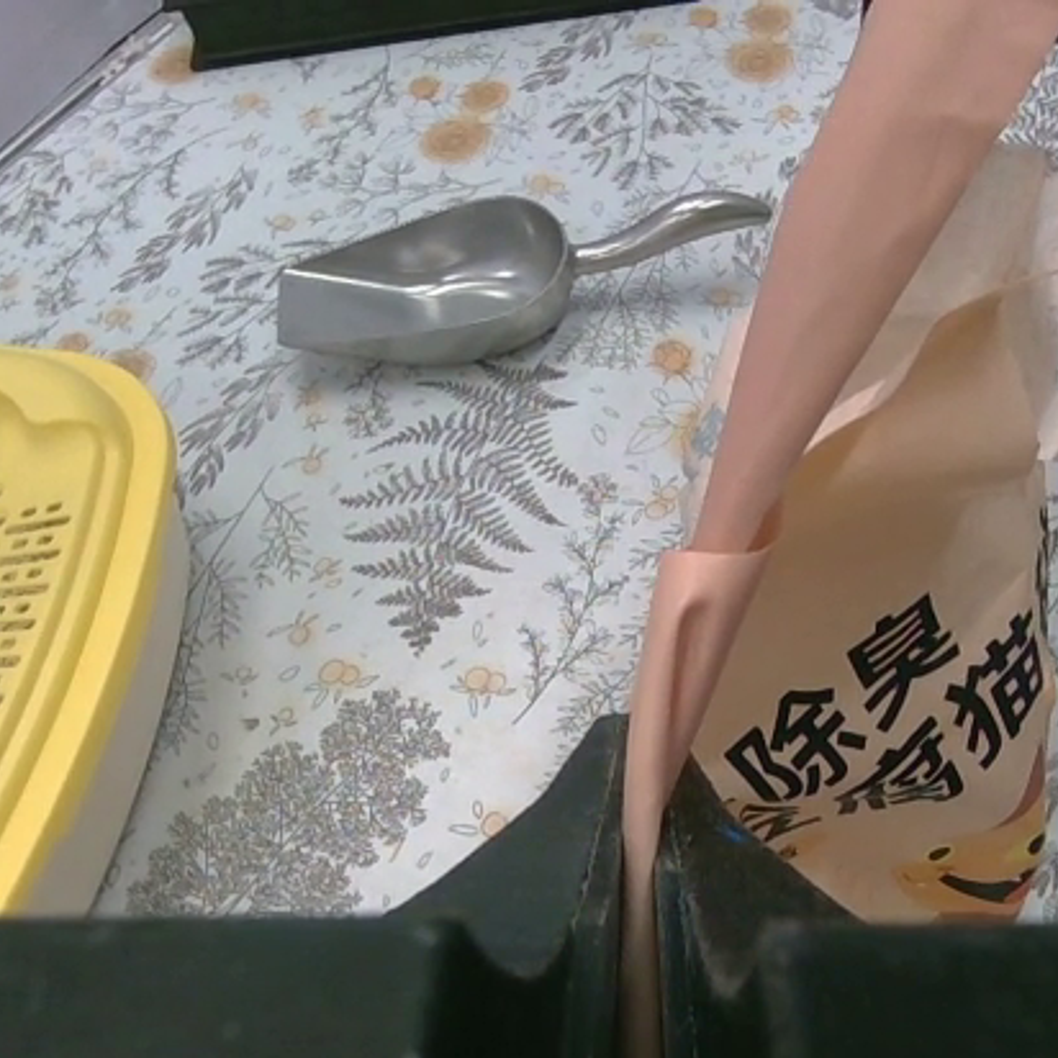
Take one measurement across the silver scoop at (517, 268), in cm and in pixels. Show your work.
True span ≈ 22.9 cm
Edge pixels: (278, 337), (757, 200)
Apparent span = √((757 - 278)² + (337 - 200)²) = 498 px
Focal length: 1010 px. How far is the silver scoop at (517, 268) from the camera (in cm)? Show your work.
Distance = focal length · true span / apparent span = 1010 · 22.9 / 498 = 46.4 cm
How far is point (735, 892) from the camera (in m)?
0.085
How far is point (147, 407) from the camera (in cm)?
37.2
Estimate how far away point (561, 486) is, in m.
0.444
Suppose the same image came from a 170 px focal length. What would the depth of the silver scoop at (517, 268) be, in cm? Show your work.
Distance = focal length · true span / apparent span = 170 · 22.9 / 498 = 7.8 cm
